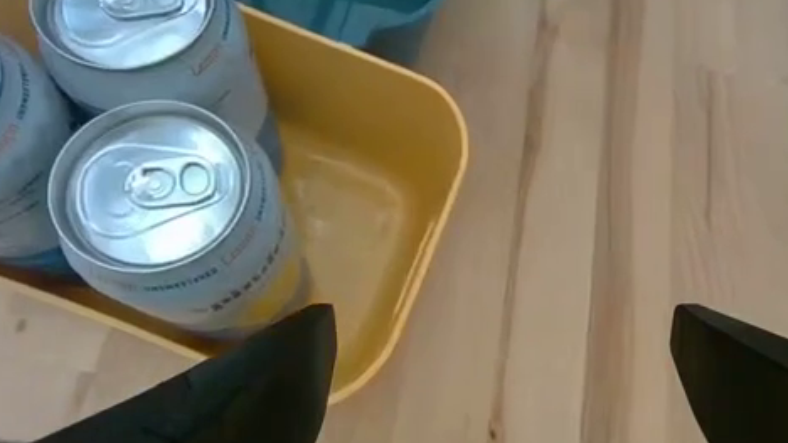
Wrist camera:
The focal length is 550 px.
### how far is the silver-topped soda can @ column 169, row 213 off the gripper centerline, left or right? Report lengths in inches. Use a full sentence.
To be in line with the silver-topped soda can @ column 169, row 213, the fingertips should slide 3.8 inches left.

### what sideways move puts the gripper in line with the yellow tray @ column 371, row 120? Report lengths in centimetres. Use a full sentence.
Laterally, the yellow tray @ column 371, row 120 lies away from the gripper tips by 5.6 centimetres left.

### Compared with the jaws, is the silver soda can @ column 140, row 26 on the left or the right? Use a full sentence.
The lateral correction needed for the silver soda can @ column 140, row 26 is to the left.

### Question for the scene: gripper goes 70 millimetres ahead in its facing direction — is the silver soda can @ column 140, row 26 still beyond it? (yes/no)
yes

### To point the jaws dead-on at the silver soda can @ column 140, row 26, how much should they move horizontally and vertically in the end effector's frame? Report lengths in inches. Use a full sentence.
In the gripper's frame, pointing the fingers straight at the silver soda can @ column 140, row 26 calls for a shift of 4.5 inches left and 2.3 inches up.

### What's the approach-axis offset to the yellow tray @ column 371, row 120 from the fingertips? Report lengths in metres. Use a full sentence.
The approach depth from the fingertips to the yellow tray @ column 371, row 120 is about 0.172 metres.

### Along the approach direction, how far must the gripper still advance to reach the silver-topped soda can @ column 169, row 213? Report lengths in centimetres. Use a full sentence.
The forward distance from the fingertips along the approach axis to the silver-topped soda can @ column 169, row 213 is 5.3 centimetres.

